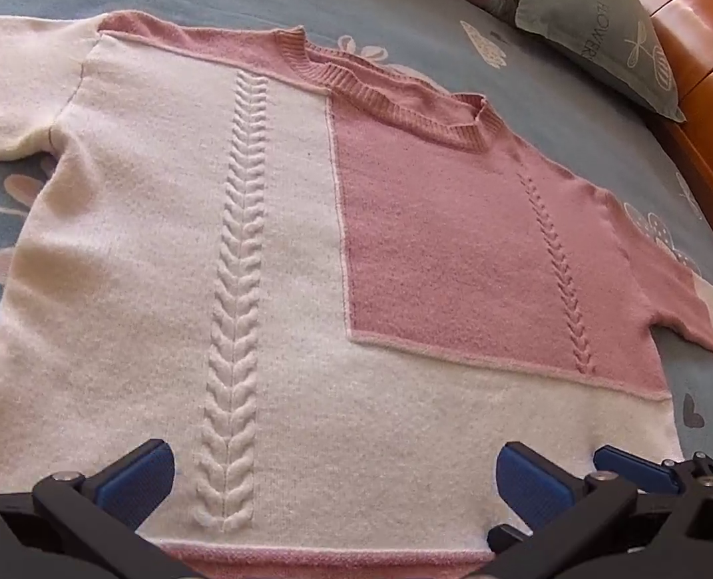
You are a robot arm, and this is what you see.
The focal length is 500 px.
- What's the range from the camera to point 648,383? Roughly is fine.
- Roughly 33 cm.
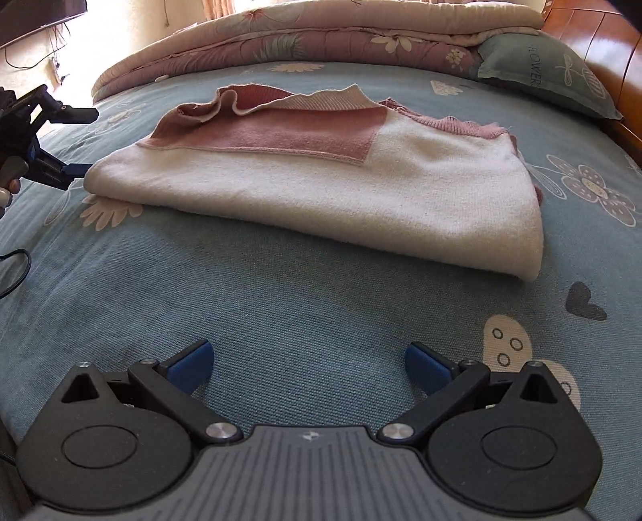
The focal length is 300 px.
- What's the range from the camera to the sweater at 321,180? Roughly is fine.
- Roughly 21 cm.
